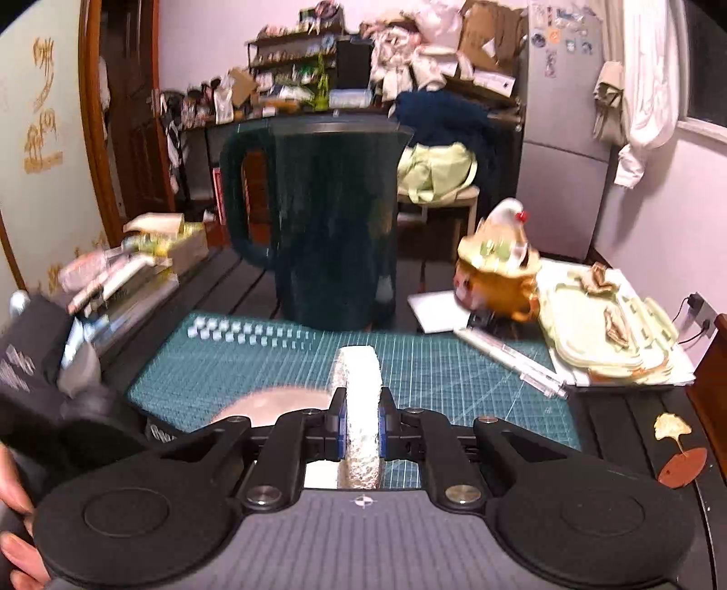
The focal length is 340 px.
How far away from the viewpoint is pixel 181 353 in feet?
1.161

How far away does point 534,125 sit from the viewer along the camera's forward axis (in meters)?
1.344

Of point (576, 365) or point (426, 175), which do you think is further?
point (426, 175)

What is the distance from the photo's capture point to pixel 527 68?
1.188 m

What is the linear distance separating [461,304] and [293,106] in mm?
1765

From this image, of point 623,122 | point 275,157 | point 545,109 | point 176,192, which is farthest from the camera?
point 176,192

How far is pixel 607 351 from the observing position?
317 millimetres

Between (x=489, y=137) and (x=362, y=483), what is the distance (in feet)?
4.706

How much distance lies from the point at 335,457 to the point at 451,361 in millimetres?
276

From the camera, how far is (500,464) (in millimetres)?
68

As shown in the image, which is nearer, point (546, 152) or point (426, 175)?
point (426, 175)

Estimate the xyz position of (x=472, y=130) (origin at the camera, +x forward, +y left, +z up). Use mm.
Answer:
(1154, -426, 750)

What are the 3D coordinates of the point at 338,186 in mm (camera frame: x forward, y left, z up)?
(305, 26, 125)

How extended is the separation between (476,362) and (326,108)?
173.0 cm

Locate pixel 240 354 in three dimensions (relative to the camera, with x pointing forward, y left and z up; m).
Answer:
(0.355, 0.139, -0.041)

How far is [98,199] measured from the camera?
4.435ft

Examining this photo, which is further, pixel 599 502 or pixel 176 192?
pixel 176 192

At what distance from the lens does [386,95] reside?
1.363 metres

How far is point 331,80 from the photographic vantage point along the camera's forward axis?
1591 millimetres

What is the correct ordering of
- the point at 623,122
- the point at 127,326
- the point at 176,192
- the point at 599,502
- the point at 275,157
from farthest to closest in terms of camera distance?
the point at 176,192
the point at 623,122
the point at 127,326
the point at 275,157
the point at 599,502

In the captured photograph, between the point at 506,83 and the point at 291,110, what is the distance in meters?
1.210

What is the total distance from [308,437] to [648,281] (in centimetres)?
172.3

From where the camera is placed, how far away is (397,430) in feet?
0.310
